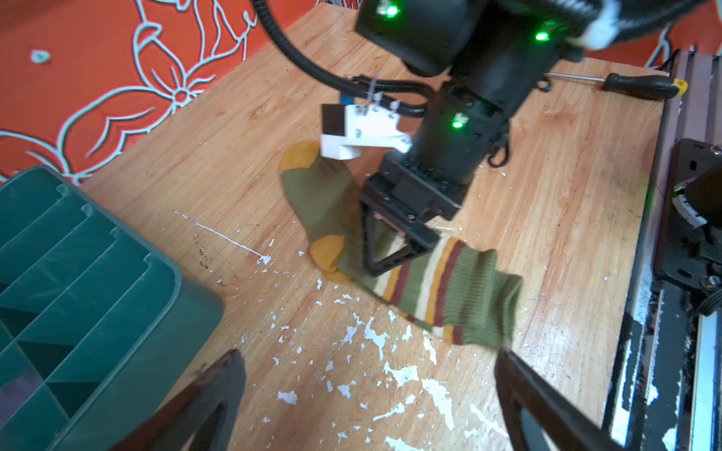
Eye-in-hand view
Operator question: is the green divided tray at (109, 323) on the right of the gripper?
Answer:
no
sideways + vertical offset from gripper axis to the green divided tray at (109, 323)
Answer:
227 millimetres left, 92 millimetres down
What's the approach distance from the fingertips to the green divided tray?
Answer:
103 millimetres
